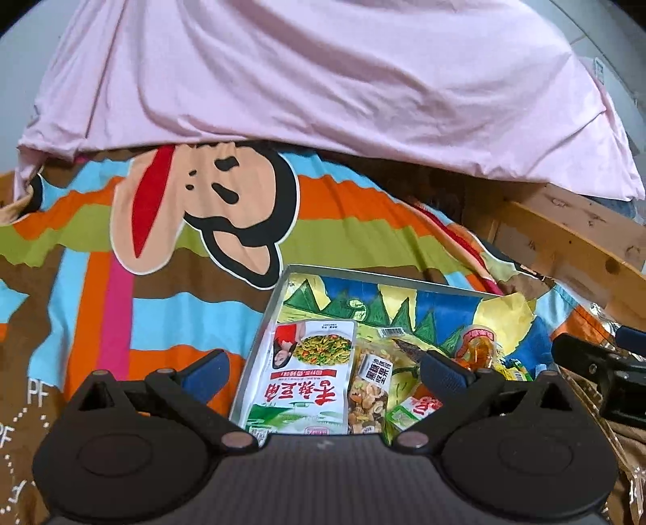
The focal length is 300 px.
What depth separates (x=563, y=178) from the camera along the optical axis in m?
0.46

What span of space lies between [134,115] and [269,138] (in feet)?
1.03

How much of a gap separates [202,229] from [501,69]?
24.35 inches

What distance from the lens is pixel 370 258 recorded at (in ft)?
1.38

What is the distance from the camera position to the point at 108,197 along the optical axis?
13.57 inches

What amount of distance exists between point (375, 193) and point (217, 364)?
0.44m

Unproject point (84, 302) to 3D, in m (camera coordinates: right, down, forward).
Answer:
(-0.286, 0.026, 0.269)

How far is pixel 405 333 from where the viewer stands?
35.3cm

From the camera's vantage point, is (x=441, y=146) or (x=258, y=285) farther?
(x=441, y=146)

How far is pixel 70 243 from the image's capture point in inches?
11.44

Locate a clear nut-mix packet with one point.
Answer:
(370,388)

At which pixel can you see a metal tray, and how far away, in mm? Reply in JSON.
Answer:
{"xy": [266, 320], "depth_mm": 321}

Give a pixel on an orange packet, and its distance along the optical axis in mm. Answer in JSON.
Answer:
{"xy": [479, 347], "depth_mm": 274}

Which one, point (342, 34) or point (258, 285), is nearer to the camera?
point (258, 285)

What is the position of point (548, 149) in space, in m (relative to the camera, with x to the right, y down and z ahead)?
(0.458, -0.268, 0.442)

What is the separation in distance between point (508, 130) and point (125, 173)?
0.72 m

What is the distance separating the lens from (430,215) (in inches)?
22.38

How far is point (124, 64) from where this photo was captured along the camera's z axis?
1.452 feet

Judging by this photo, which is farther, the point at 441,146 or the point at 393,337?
the point at 441,146

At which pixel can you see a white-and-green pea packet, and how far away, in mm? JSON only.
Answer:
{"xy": [303, 384], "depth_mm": 263}

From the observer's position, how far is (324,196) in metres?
0.46
